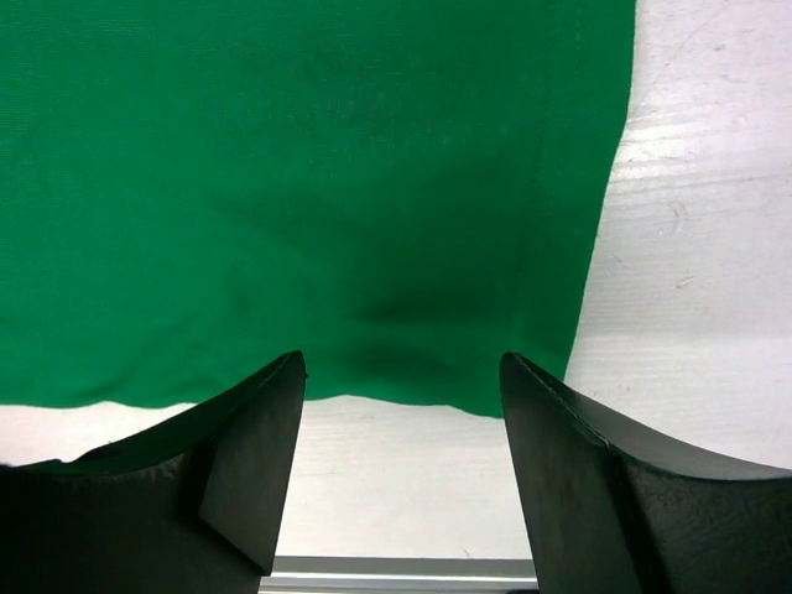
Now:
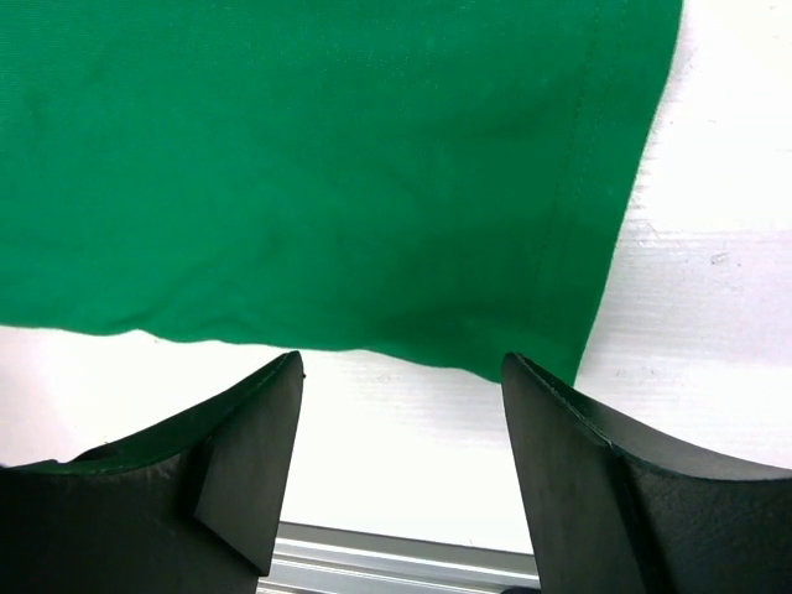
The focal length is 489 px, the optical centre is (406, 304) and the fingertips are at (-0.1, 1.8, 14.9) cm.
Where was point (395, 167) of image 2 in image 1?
[357, 220]
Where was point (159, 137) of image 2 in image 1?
[103, 208]
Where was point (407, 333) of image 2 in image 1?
[387, 376]
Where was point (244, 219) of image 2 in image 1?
[205, 283]
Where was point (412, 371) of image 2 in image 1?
[394, 411]
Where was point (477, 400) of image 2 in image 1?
[460, 430]
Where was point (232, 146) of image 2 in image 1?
[184, 212]
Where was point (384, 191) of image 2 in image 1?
[348, 243]
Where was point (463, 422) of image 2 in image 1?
[448, 451]
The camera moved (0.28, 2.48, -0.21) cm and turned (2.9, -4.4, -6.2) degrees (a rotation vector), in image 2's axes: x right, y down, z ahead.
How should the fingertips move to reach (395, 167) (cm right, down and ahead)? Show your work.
Match in image 1: (357, 220)
Lens distortion: small
Corrected for the turn = (357, 220) rotated by (-2.9, 4.4, 6.2) degrees = (403, 243)
Shift in y = 243 - 167 = 76 px
Pixels from centre = 243 - 304 = -61 px
Depth = (focal length · move down - pixels from centre · move ahead) / shift = (489 · 2.48 - (-61) · (-0.21)) / 76 = (1212.72 - 12.81) / 76 = 1199.91 / 76 = 15.8 cm
Right of the camera = (x - centre x) · depth / focal length = (395 - 406) · 15.8 / 489 = -0.4 cm
Down from the camera = (y - centre y) · depth / focal length = (167 - 304) · 15.8 / 489 = -4.4 cm
Offset = (right, down, depth) - fingertips = (-0.4, -4.4, 15.8) - (-0.1, 1.8, 14.9) = (-0.3, -6.2, 0.9) cm
Between the fingers? no
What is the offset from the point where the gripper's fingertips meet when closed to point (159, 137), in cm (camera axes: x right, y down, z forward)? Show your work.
Match in image 1: (103, 208)
Lens distortion: small
Corrected for the turn = (103, 208) rotated by (-2.9, 4.4, 6.2) degrees = (165, 208)
Shift in y = 208 - 137 = 71 px
Pixels from centre = 208 - 304 = -96 px
Depth = (focal length · move down - pixels from centre · move ahead) / shift = (489 · 2.48 - (-96) · (-0.21)) / 71 = (1212.72 - 20.16) / 71 = 1192.56 / 71 = 16.8 cm
Right of the camera = (x - centre x) · depth / focal length = (159 - 406) · 16.8 / 489 = -8.5 cm
Down from the camera = (y - centre y) · depth / focal length = (137 - 304) · 16.8 / 489 = -5.7 cm
Offset = (right, down, depth) - fingertips = (-8.5, -5.7, 16.8) - (-0.1, 1.8, 14.9) = (-8.4, -7.5, 1.9) cm
Between the fingers? no
